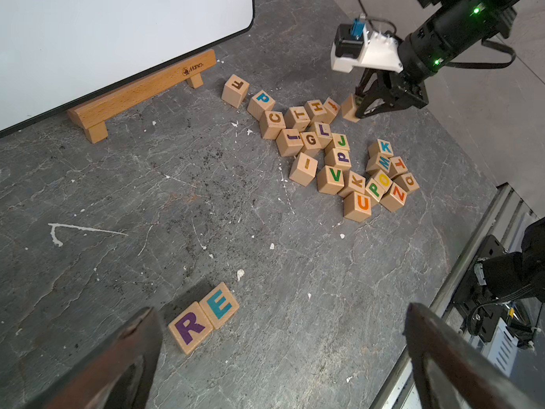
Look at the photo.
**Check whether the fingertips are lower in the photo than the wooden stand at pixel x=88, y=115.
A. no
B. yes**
B.

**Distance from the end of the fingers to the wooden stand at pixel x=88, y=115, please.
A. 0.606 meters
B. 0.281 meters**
B.

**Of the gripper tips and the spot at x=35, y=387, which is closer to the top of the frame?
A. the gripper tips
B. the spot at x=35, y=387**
A.

